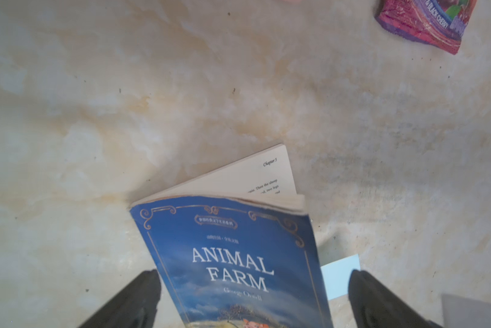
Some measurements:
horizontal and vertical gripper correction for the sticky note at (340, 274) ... Right: 12.5cm, down: 16.3cm.
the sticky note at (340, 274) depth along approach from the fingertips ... 10.7cm.
